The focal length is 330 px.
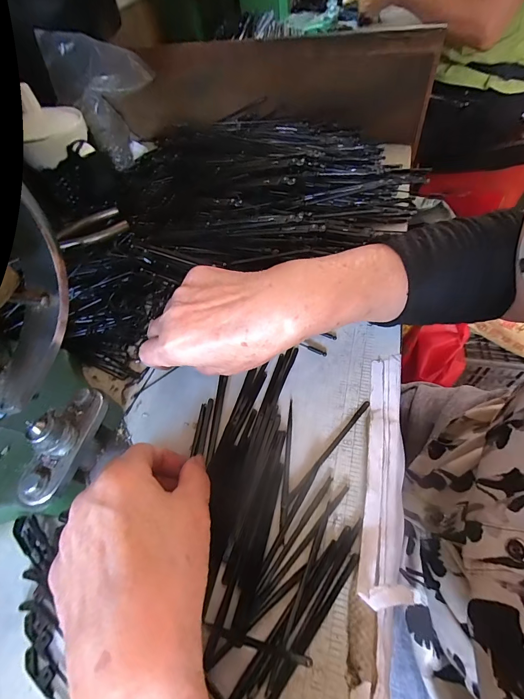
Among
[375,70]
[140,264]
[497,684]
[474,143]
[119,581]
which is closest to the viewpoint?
[119,581]

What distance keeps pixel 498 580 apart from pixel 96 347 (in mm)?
345

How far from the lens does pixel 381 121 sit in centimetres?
49.6

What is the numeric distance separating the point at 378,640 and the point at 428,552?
0.462 ft

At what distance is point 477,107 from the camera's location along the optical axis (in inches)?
30.38

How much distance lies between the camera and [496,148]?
2.702 ft

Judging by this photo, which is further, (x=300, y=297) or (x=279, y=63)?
(x=279, y=63)

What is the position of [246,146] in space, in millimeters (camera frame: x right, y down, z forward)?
(-18, -228, 367)

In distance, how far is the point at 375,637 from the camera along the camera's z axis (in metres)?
0.175

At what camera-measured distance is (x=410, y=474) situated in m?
0.332

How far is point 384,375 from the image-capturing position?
0.266 metres

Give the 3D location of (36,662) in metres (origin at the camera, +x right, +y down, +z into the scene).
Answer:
(-0.127, 0.177, 0.184)

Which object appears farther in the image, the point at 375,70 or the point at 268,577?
the point at 375,70

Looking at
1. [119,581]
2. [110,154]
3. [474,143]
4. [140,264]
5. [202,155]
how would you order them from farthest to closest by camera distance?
[474,143] → [110,154] → [202,155] → [140,264] → [119,581]

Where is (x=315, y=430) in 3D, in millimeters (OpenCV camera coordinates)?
(41, 62, 247)

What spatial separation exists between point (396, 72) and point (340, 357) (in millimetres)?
410

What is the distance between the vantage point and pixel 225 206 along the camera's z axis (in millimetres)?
341

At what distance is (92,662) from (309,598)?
0.116m

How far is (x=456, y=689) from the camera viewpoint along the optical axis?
0.250 m

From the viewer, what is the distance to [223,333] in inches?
8.20

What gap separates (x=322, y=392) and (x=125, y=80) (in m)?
0.546

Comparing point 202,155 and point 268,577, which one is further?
point 202,155

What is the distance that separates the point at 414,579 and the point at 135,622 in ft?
0.820
